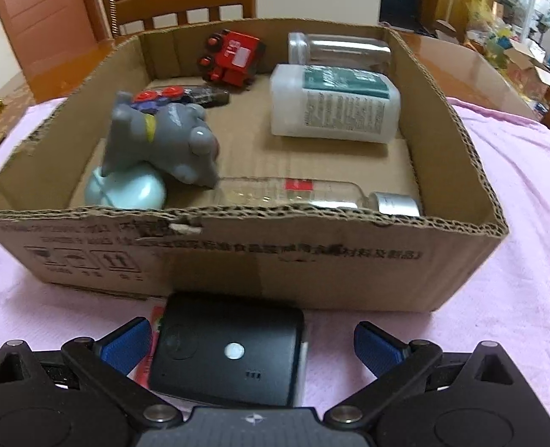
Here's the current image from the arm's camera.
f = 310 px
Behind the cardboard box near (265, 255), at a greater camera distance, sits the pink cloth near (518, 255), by 6.1 cm.
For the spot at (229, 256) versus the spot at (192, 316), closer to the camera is the spot at (229, 256).
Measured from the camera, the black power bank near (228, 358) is 12.6 cm away.
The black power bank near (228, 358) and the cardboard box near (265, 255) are 5.1 cm apart.
